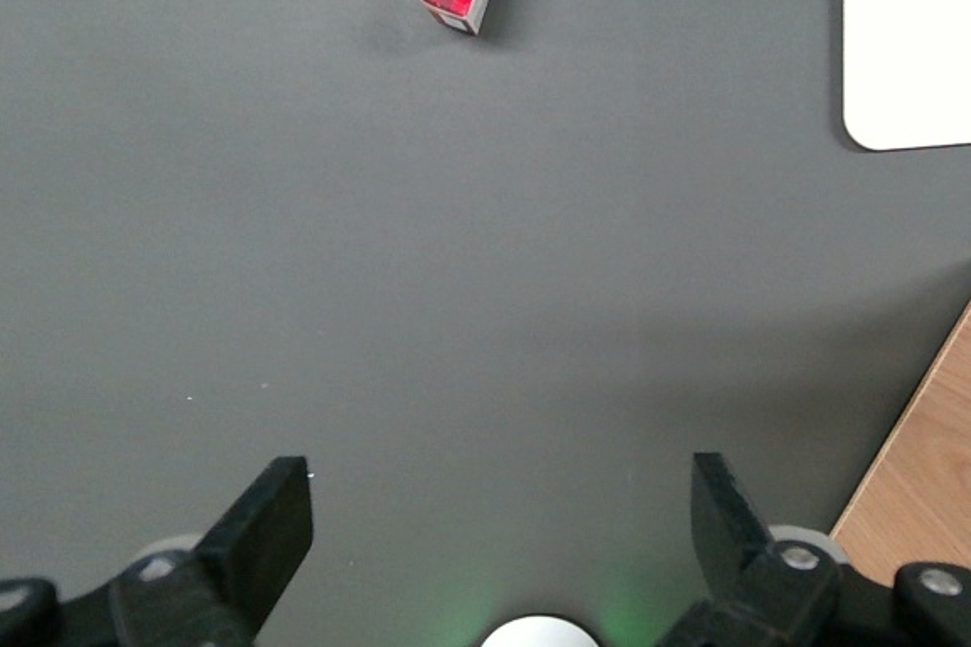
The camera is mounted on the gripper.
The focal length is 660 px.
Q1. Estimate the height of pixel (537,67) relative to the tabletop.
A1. 0.0 centimeters.

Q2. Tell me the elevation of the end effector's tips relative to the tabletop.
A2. 47.2 centimeters.

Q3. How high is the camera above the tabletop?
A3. 62.4 centimeters.

